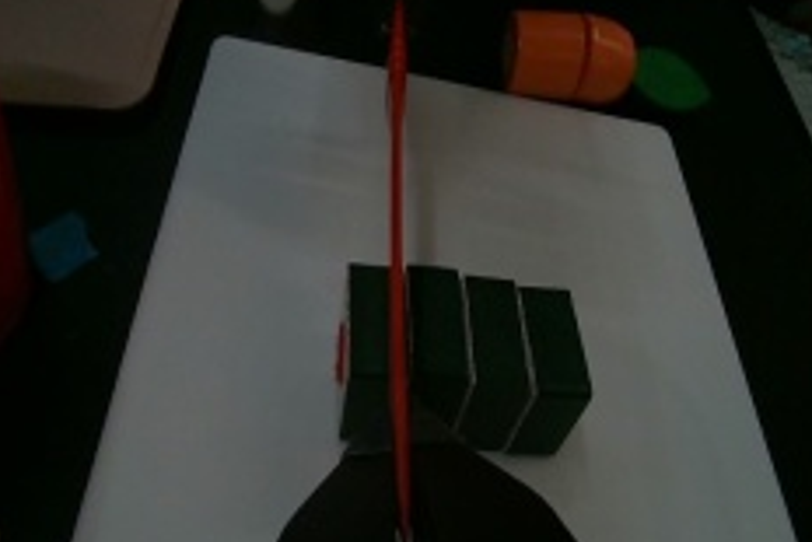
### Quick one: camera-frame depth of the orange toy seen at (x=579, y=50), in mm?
Somewhere near 310 mm.

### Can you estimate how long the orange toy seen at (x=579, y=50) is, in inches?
It's 3.1 in long.

